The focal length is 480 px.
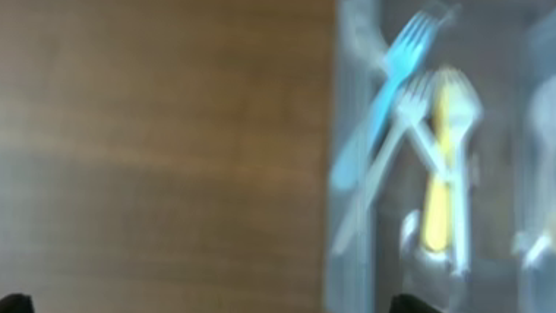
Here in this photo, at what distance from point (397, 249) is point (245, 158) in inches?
5.53

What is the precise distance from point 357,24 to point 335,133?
0.344 ft

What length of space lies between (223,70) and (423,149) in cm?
18.1

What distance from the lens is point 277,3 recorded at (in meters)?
0.423

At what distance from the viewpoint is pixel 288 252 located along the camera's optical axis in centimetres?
37.6

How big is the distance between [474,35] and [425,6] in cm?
5.2

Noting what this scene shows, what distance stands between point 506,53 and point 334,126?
17.8cm

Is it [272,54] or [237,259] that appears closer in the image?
[237,259]

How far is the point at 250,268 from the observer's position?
14.47 inches

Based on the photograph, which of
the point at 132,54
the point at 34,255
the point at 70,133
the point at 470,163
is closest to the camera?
the point at 34,255

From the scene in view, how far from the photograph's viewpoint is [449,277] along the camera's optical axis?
0.397 m

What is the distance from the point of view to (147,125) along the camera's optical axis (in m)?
0.376

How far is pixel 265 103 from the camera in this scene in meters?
0.400

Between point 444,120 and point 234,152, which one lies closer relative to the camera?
point 234,152

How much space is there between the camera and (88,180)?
0.357m

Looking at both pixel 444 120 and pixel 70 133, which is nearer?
pixel 70 133

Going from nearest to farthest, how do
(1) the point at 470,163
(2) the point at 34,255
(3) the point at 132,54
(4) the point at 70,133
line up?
(2) the point at 34,255
(4) the point at 70,133
(3) the point at 132,54
(1) the point at 470,163

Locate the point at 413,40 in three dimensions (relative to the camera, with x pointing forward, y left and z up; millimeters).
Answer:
(439, -119, 104)

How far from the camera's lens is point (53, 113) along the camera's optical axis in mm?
363

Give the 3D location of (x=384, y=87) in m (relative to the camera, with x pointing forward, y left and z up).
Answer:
(0.424, -0.090, 0.060)

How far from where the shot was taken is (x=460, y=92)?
436 mm

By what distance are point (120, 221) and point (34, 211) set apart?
0.067 m

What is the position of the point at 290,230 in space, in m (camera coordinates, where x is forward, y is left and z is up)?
(0.380, -0.009, -0.058)
